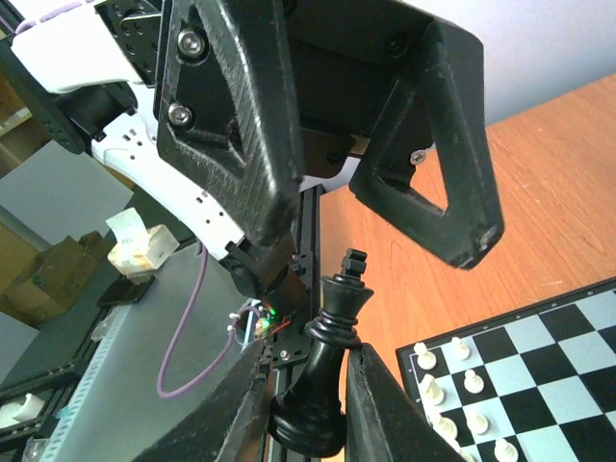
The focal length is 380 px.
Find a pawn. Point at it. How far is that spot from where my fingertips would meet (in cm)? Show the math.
Where the fingertips would meet: at (313, 357), depth ≈ 9.6 cm
Pawn: at (426, 360), depth ≈ 37.1 cm
Ahead = object depth - fingertip depth = 37.1 - 9.6 = 27.5 cm
Right of the fingertips ≈ 11.6 cm
Down from the fingertips ≈ 9.7 cm
Straight-line distance = √(ahead² + right² + down²) = √(27.5² + 11.6² + 9.7²) = 31.4 cm
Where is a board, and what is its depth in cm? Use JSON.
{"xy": [544, 356], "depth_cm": 32.5}
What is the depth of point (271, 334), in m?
0.517
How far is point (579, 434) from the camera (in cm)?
27.6
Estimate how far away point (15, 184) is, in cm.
313.3
